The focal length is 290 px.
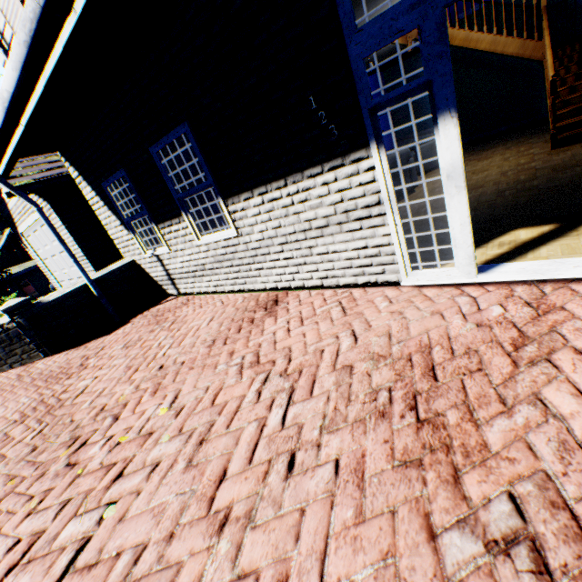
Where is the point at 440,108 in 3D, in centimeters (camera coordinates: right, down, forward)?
(120, -146, 234)

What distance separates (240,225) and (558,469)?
156 inches

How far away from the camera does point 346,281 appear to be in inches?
149

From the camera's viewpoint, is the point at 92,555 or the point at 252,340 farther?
the point at 252,340

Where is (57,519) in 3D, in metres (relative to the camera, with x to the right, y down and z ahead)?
(-1.71, 1.67, 2.13)

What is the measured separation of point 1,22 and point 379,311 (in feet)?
24.7

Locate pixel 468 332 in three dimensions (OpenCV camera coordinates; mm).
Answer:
(1477, 344, 2418)

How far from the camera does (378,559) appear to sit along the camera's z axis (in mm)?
1329

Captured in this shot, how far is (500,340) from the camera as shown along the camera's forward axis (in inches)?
87.7

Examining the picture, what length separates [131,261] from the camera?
6.66m

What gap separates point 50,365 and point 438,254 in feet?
21.1

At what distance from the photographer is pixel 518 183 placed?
4.80 m

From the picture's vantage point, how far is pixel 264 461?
198cm

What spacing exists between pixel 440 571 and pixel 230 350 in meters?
2.68

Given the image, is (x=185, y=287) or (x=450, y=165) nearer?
(x=450, y=165)

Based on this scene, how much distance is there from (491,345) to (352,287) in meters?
1.92

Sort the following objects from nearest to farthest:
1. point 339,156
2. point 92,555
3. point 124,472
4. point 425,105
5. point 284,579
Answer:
point 284,579, point 92,555, point 124,472, point 339,156, point 425,105

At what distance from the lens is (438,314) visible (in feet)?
9.07

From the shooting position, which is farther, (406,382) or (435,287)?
(435,287)

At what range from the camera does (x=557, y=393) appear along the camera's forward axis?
5.65 feet

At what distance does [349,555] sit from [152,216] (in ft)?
18.3

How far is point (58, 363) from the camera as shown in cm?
504

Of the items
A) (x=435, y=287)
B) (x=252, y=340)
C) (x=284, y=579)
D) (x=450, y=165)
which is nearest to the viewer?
(x=284, y=579)
